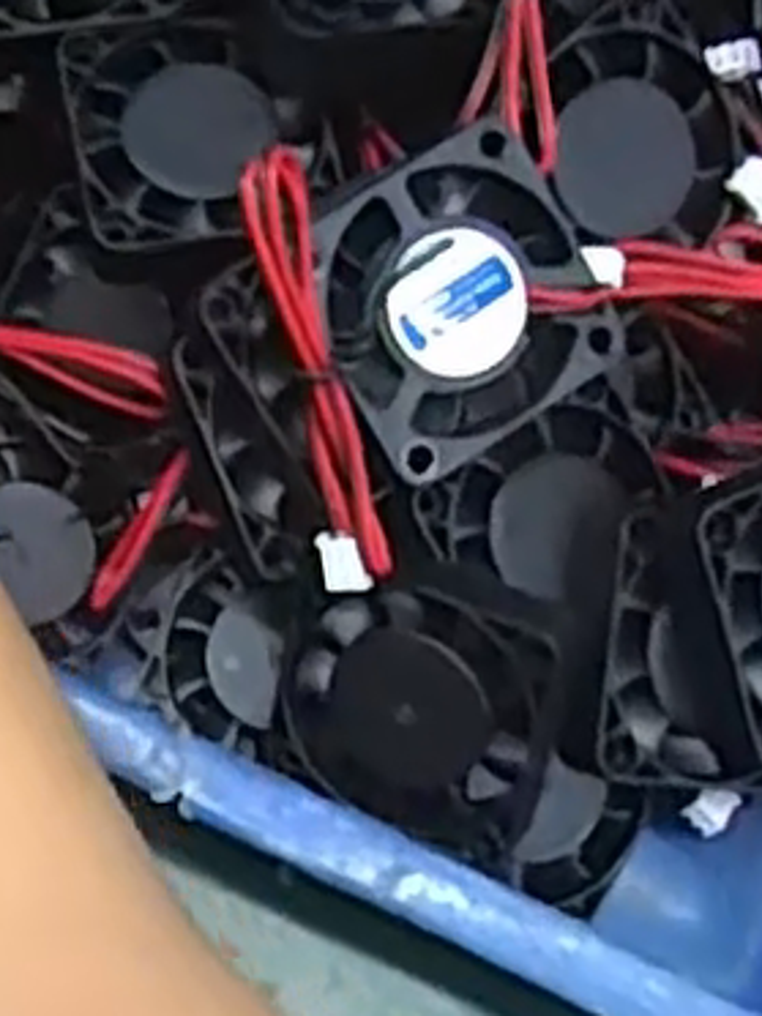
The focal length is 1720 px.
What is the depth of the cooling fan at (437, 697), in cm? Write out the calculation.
Edge pixels: (466, 567), (468, 861)
Real size ~ 4.3 cm
Size in pixels = sqrt((468 - 466)**2 + (861 - 567)**2) = 294 px
Depth = focal length * real size / size in pixels = 1720 * 4.3 / 294 = 25.2 cm
